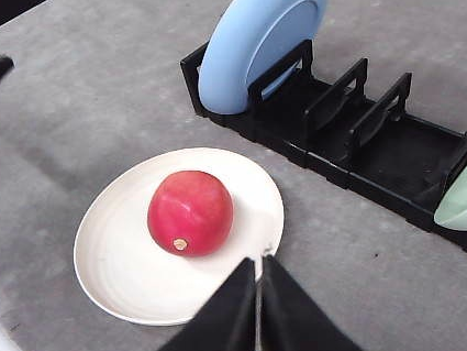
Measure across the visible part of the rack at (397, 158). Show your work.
True size ≈ 13.1 cm
Opposite edges: (348, 188), (407, 72)
Size in the image = √((407 - 348)² + (188 - 72)²) = 130 px
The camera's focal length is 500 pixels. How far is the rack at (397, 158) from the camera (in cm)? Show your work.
Depth = focal length × true size / size in the image = 500 × 13.1 / 130 = 50.4 cm
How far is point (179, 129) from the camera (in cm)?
61.3
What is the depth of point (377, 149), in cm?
52.8
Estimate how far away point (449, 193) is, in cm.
46.0
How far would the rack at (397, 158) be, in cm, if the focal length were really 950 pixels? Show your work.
Depth = focal length × true size / size in the image = 950 × 13.1 / 130 = 95.7 cm
